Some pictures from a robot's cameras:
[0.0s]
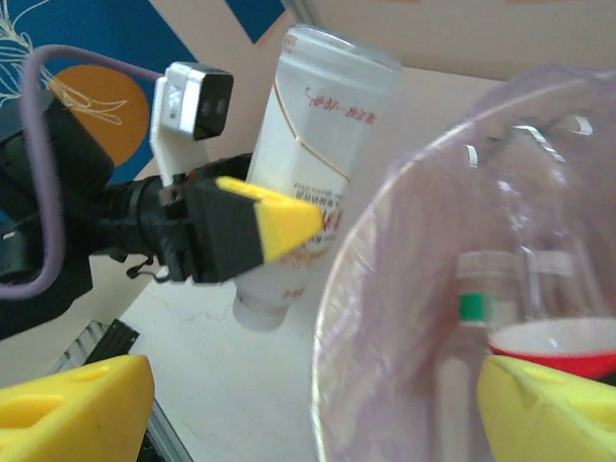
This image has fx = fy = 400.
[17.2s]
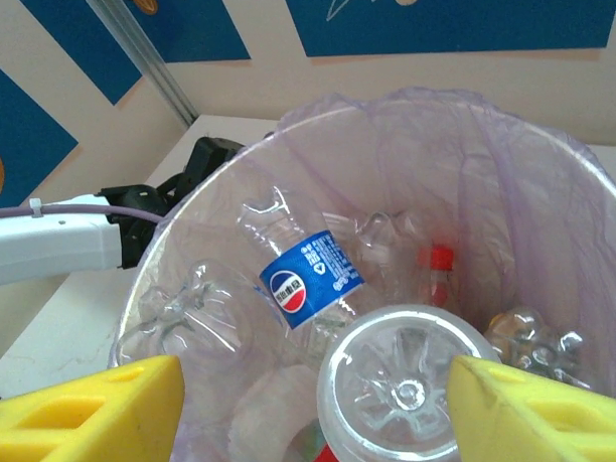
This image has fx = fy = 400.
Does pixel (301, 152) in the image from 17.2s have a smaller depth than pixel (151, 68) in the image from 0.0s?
Yes.

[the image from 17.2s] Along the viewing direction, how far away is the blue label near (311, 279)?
0.238 m.

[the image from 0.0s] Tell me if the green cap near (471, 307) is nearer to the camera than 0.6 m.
Yes.

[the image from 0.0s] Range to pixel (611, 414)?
0.070 m.

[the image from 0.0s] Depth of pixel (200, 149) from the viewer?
0.274 m.

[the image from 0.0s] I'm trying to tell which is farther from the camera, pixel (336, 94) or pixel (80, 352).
Pixel (80, 352).

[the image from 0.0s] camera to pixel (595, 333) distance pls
0.165 m.

